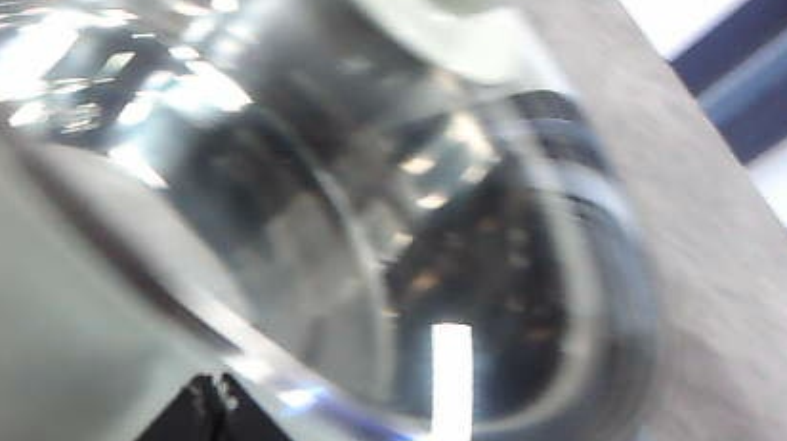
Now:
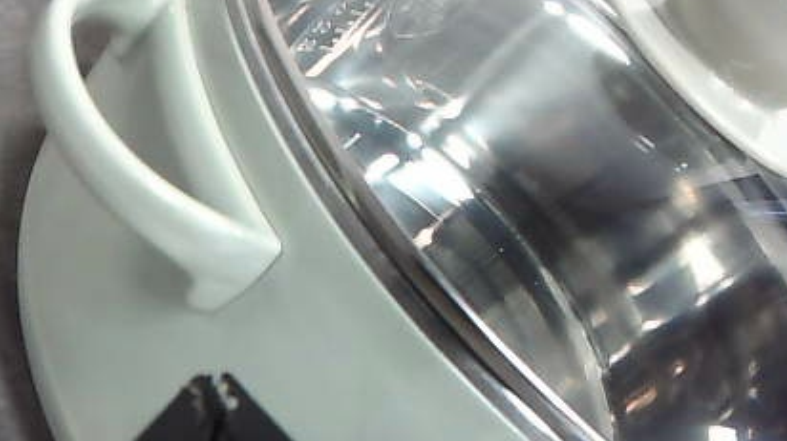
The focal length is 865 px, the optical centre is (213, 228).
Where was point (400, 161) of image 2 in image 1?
[171, 75]
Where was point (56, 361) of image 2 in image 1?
out of view
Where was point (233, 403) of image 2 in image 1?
on the gripper
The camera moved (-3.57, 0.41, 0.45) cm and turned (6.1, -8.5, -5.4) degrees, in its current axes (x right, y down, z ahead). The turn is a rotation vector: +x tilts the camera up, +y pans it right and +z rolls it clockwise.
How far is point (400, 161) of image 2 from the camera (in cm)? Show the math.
In image 1: (171, 75)
Lens distortion: small
With the camera's turn undone = (171, 75) rotated by (-6.1, 8.5, 5.4) degrees = (309, 171)
Disparity in x = 309 - 400 = -91 px
Pixels from centre = 309 - 213 = 96 px
Depth = (focal length * move right - pixels from centre * move ahead) / disparity = (865 * (-3.57) - 96 * 0.45) / (-91) = (-3088.05 - 43.2) / (-91) = -3131.25 / (-91) = 34.4 cm
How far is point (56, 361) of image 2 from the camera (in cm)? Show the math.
In image 1: out of view, so can't triangulate
Estimated depth ≈ 21.7 cm
